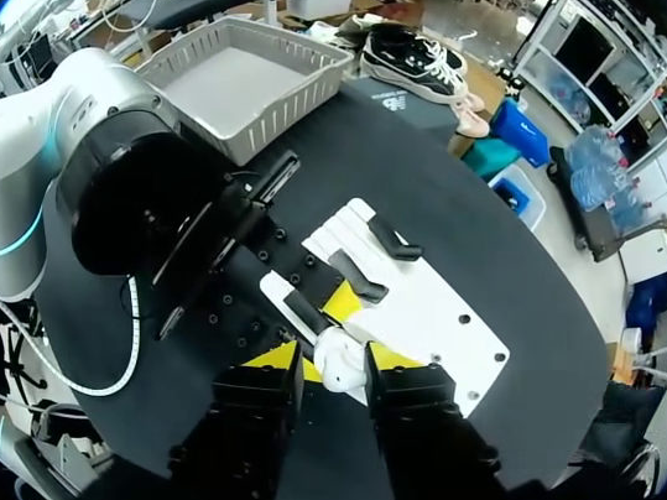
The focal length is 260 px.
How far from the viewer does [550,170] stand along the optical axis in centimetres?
138.5

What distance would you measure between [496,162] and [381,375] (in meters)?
1.24

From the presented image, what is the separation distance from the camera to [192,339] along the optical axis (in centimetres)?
25.7

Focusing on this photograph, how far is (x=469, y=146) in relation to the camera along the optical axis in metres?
1.00

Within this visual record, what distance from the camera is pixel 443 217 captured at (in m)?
0.33

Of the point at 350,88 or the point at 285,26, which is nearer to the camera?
the point at 350,88

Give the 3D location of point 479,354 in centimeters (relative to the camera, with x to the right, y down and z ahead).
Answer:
(18.1, 13.1, 27.0)

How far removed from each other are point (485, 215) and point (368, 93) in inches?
16.52

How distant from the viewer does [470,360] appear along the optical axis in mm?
267

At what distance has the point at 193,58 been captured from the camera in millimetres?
380

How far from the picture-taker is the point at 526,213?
108.3cm

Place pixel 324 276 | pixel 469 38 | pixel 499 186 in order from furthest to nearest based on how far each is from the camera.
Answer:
1. pixel 469 38
2. pixel 499 186
3. pixel 324 276

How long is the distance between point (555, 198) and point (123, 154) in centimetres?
215.5

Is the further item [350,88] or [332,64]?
[350,88]

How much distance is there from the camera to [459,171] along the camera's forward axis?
358 millimetres

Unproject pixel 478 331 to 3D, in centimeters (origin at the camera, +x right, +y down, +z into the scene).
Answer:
(18.0, 10.2, 27.9)

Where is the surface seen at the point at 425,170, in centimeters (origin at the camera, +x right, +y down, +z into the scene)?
(13.3, -11.6, 35.1)

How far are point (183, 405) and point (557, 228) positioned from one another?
2.02 meters

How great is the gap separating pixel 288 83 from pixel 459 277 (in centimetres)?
41.5

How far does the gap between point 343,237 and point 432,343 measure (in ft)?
0.53

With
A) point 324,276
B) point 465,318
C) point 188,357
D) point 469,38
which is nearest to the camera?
point 324,276

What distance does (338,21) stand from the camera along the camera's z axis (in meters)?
1.15
